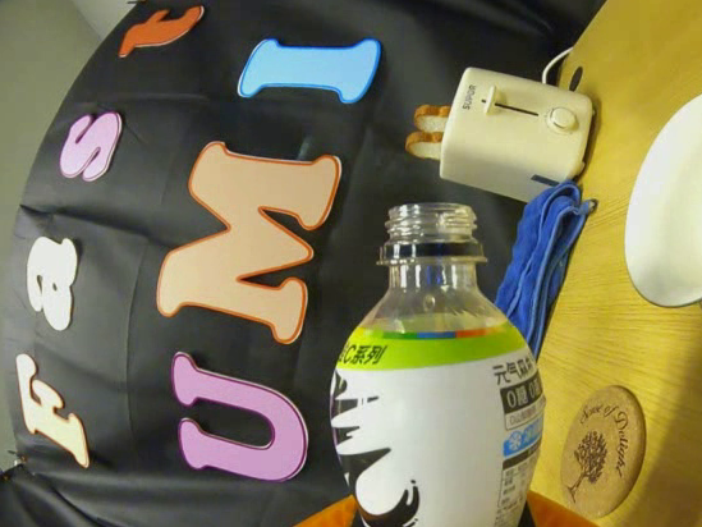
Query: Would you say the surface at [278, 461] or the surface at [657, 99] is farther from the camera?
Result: The surface at [278, 461]
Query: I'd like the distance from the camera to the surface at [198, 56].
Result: 76.1 cm
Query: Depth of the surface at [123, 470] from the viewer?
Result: 70.9 cm
